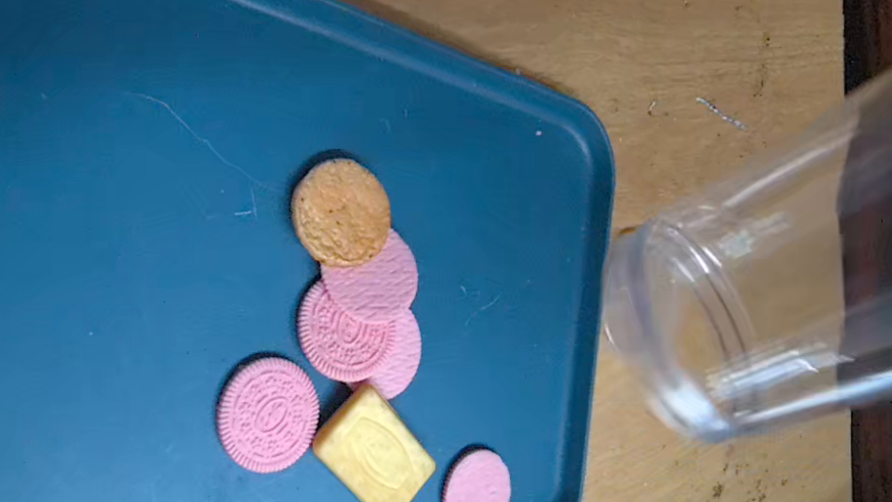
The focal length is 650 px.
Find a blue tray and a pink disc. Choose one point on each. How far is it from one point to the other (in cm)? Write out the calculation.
Blue tray: at (141, 82), depth ≈ 22.8 cm
Pink disc: at (264, 411), depth ≈ 25.9 cm
Gap across the image ≈ 11.8 cm
Depth gap = 25.9 - 22.8 = 3.1 cm
Straight-line distance = sqrt(gap across the image^2 + depth gap^2) = sqrt(11.8^2 + 3.1^2) = 12.2 cm
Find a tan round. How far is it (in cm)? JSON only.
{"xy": [342, 203], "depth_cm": 26.8}
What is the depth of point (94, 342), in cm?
22.6
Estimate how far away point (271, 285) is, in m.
0.26
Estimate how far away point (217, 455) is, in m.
0.25
